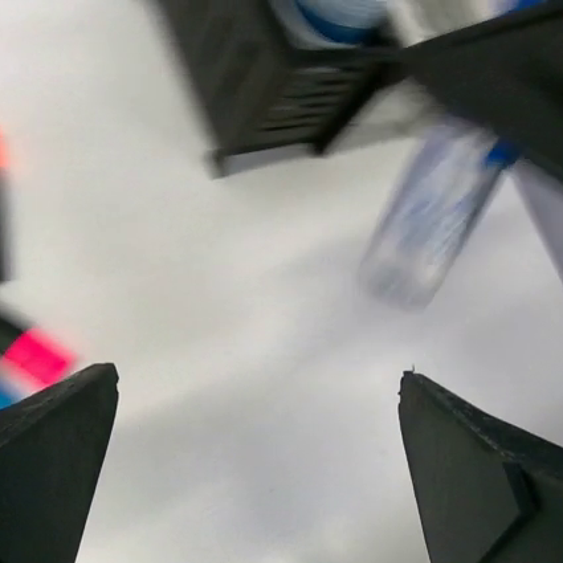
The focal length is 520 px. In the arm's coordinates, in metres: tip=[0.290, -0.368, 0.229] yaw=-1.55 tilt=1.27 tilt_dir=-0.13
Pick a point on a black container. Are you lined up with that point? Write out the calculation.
Black container: at (270, 93)
Going straight down, the gripper lands at: (120, 452)
Error right in the picture ≈ 0.053 m
Error up in the picture ≈ 0.217 m
Picture right, in the arm's axes = (cos(yaw), sin(yaw)) = (cos(-1.55), sin(-1.55)) = (0.021, -1.000)
Picture up, in the arm's axes = (-sin(yaw), cos(yaw)) = (1.000, 0.021)
Move = error right × picture right + error up × picture up = 0.053 × (0.021, -1.000) + 0.217 × (1.000, 0.021) = (0.218, -0.048) m
New position = tip + move = (0.290, -0.368) + (0.218, -0.048) = (0.508, -0.416) m
Length of the move = √(0.218² + (-0.048)²) = 0.223 m
Lined up (within 0.02 m)? 0.223 ≥ 0.02, so no
